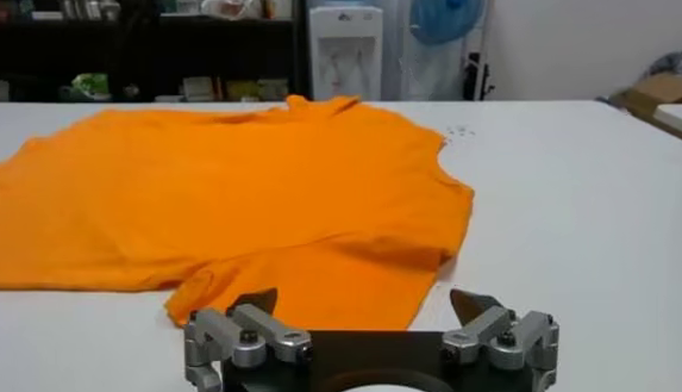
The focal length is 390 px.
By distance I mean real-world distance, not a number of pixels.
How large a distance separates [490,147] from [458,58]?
166.1 centimetres

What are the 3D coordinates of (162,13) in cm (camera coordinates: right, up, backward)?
(-77.6, 79.1, -170.4)

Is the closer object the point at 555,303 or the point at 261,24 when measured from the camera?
the point at 555,303

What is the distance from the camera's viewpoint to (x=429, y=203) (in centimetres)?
36.7

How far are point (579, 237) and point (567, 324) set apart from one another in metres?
0.109

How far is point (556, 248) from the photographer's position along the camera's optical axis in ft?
1.020

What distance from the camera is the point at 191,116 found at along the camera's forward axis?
604 mm

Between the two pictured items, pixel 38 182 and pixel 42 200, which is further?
pixel 38 182

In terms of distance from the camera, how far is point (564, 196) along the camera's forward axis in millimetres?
386

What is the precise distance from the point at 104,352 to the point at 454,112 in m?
0.562

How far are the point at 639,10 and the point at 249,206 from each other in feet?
7.657

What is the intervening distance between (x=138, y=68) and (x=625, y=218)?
1483 mm

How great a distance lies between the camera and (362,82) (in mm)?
1705

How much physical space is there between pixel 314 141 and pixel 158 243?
0.258 metres

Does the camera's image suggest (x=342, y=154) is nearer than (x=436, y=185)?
No

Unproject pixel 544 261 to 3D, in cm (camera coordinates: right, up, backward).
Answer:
(15.7, -5.0, -29.6)

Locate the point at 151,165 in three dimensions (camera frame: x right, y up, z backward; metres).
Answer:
(-0.224, 0.037, -0.463)

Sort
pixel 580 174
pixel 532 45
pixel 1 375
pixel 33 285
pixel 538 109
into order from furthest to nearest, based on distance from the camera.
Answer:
pixel 532 45, pixel 538 109, pixel 580 174, pixel 33 285, pixel 1 375

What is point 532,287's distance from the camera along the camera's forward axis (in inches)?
10.68

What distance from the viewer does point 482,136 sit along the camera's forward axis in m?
0.534

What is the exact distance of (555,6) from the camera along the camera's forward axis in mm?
1876

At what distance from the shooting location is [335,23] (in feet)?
5.148

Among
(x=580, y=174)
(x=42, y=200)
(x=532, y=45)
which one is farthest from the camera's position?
(x=532, y=45)
